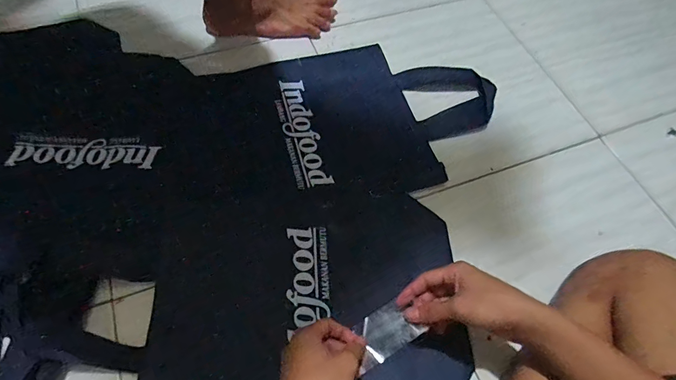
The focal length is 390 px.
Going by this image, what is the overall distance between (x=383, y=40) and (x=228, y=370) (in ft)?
2.007

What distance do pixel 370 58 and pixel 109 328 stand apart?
1.950 ft

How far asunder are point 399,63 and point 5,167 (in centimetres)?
65.2

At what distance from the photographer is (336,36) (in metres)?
0.752

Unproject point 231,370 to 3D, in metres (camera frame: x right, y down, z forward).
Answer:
(-0.127, 0.216, 0.461)

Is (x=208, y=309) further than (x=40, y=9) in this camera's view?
No

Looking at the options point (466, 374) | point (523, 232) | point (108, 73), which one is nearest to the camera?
point (466, 374)

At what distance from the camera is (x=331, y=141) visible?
0.630 m

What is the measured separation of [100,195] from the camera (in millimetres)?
555

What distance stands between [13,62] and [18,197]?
29.4cm

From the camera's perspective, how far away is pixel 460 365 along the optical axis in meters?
0.477

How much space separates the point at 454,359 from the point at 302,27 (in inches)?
24.45

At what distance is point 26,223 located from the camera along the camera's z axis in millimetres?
533

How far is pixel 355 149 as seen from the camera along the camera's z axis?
0.629 meters

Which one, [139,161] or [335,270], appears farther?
[139,161]

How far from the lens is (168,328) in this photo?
1.555 feet

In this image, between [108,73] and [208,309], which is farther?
[108,73]

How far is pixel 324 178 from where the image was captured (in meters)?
0.596

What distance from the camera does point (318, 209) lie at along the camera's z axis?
561 mm

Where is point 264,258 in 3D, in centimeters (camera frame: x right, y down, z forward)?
(-9.9, 9.2, 52.1)

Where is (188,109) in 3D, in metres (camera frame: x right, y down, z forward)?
(-0.244, -0.132, 0.629)

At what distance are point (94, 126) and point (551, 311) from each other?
678 mm

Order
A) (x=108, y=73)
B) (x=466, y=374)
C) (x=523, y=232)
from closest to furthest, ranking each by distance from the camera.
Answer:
(x=466, y=374), (x=523, y=232), (x=108, y=73)
